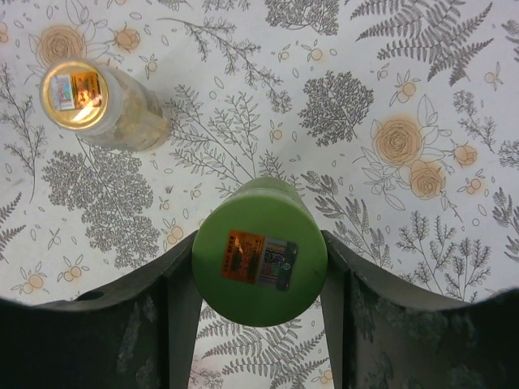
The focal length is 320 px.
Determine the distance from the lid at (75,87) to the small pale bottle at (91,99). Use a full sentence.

Going straight from the lid at (75,87) to the small pale bottle at (91,99) covers 0.010m.

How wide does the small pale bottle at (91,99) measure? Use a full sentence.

Side to side, the width of the small pale bottle at (91,99) is about 0.047m.

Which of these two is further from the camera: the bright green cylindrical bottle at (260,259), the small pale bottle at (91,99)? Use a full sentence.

Of the bright green cylindrical bottle at (260,259) and the small pale bottle at (91,99), the more remote from the camera is the small pale bottle.

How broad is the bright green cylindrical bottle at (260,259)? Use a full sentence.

Side to side, the width of the bright green cylindrical bottle at (260,259) is about 0.049m.

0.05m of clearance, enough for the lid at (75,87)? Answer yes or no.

yes

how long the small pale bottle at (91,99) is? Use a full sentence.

Measured end to end, the small pale bottle at (91,99) is approximately 0.094m.

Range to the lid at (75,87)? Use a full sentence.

Seen from the camera, the lid at (75,87) lies at a depth of 0.168m.

